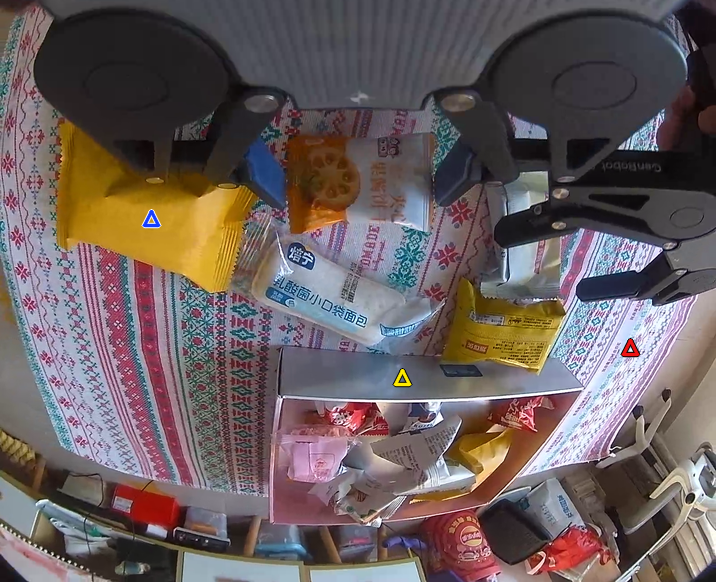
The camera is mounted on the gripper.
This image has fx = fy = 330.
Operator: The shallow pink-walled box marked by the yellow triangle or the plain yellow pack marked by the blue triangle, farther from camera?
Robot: The shallow pink-walled box.
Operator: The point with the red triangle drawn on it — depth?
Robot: 30.1cm.
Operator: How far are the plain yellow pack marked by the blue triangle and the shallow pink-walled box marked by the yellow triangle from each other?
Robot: 17.2cm.
